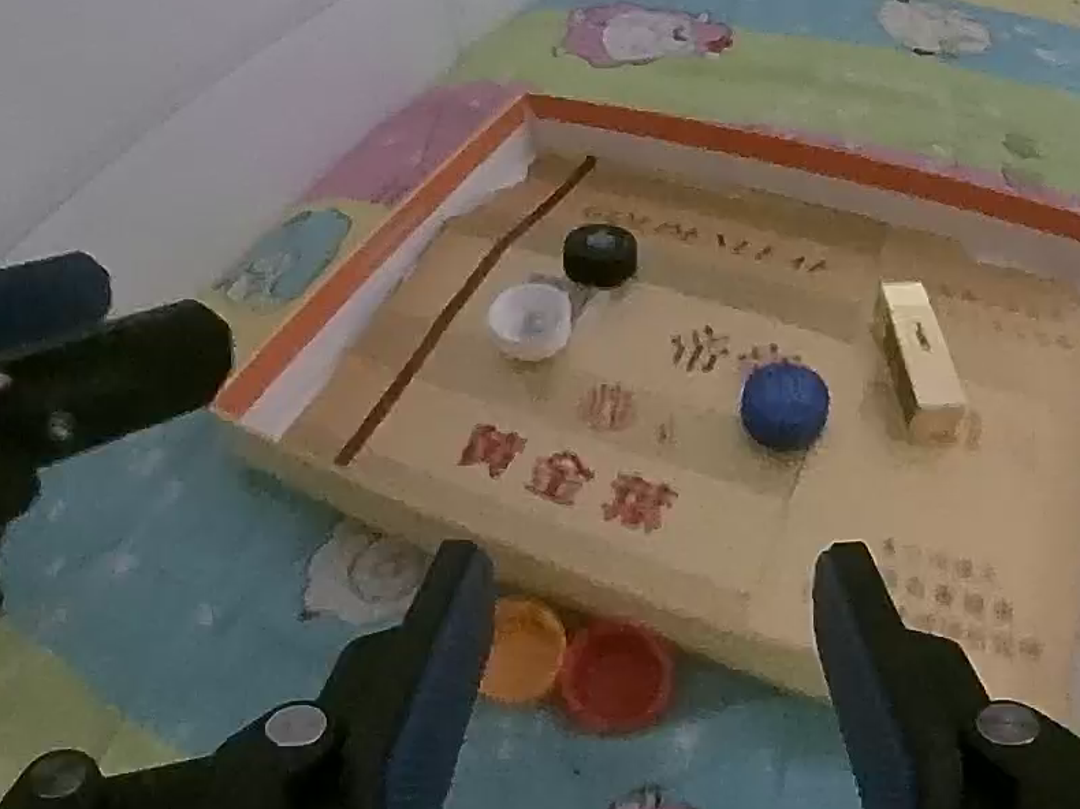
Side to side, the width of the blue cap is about three centimetres.
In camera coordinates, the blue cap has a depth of twenty-eight centimetres.
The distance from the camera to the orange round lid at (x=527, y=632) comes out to twenty-three centimetres.
